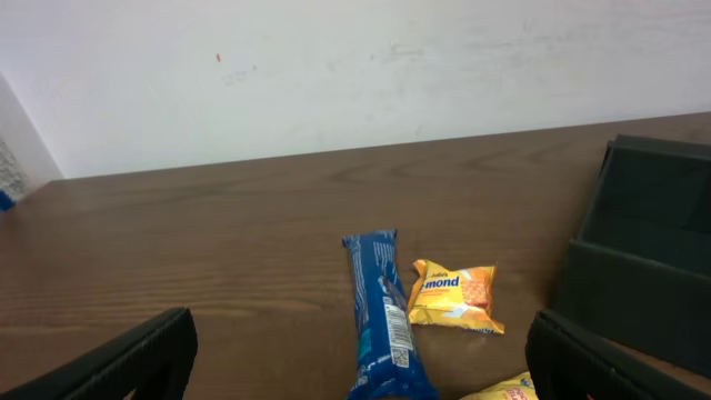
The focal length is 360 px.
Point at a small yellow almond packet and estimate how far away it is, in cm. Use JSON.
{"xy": [450, 296], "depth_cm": 27.9}
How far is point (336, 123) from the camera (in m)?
0.600
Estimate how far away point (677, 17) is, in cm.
51.3
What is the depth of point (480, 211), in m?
0.416
